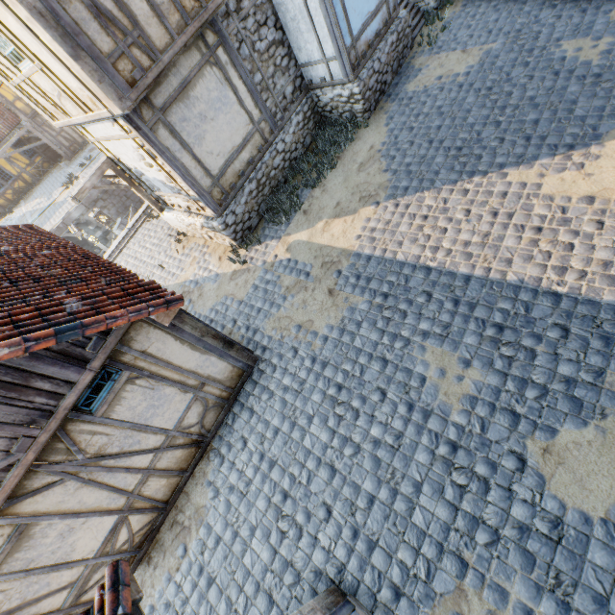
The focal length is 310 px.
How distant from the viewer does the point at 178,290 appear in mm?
9195

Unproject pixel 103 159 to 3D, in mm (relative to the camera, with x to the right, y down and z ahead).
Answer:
(-5479, -3957, 8250)

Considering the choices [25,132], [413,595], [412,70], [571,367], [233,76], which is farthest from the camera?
[25,132]

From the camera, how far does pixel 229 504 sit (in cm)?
551

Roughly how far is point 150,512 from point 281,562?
2.59 m

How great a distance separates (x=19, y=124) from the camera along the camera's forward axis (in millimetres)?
22062

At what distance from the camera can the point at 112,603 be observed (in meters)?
2.21

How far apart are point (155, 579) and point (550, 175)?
405 inches

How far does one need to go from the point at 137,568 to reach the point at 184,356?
4150 mm

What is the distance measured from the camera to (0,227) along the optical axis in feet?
25.5

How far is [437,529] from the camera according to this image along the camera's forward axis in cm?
411

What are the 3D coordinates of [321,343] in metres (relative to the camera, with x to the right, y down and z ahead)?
(0.28, 0.73, 6.21)

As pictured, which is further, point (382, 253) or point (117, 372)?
point (382, 253)

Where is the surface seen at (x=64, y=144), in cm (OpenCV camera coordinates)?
(-1735, -1164, 2198)

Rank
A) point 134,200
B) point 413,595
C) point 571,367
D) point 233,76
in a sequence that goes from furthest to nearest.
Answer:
point 134,200 → point 233,76 → point 571,367 → point 413,595

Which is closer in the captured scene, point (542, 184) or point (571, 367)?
point (571, 367)

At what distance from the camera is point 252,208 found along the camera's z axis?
8.65 m

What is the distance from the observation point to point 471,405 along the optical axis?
4598 mm

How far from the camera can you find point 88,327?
10.4 feet

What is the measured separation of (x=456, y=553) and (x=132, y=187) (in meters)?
10.8

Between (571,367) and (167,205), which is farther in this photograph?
(167,205)

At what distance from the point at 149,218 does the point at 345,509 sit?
40.0 feet

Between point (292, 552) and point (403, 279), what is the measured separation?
4999 mm
